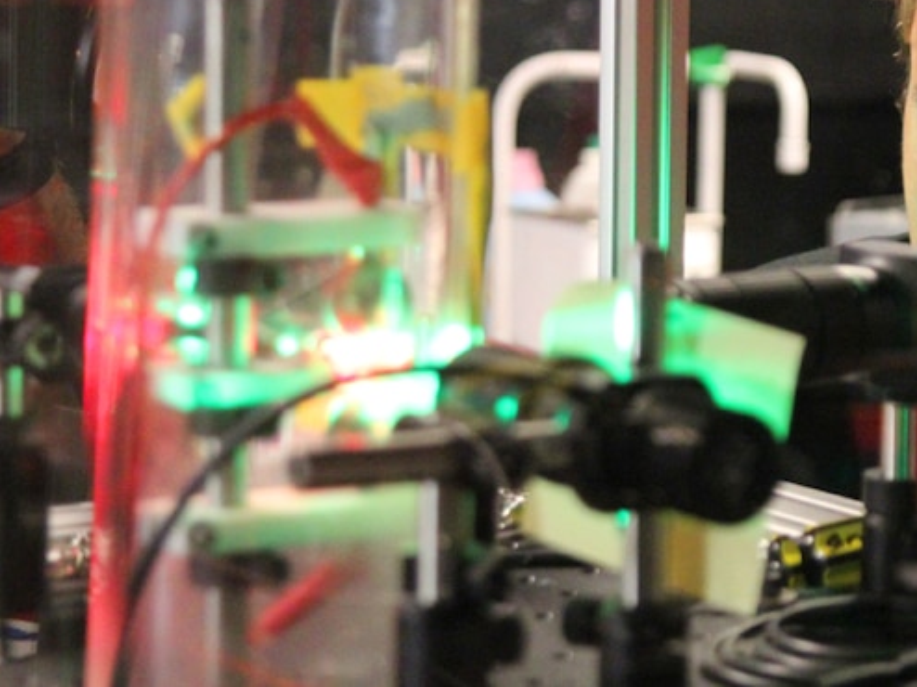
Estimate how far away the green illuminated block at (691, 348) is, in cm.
166.5
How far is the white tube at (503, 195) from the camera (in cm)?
180.3
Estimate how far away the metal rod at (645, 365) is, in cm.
165.2
